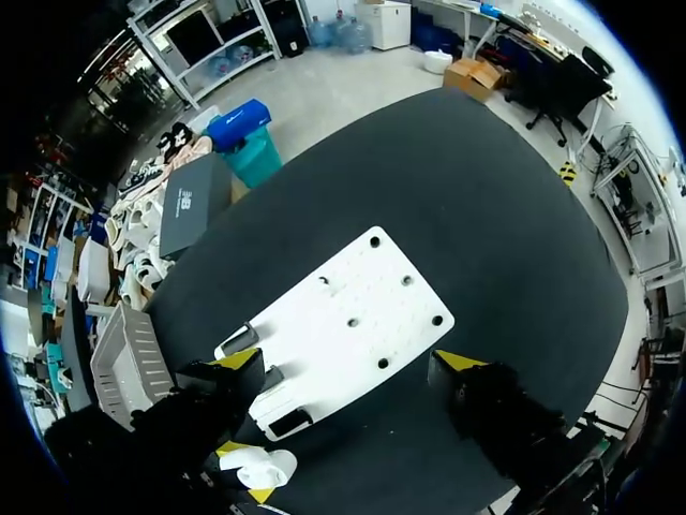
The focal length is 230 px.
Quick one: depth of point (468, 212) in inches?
11.0 inches.
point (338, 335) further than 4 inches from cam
Yes.
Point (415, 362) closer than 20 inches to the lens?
Yes.
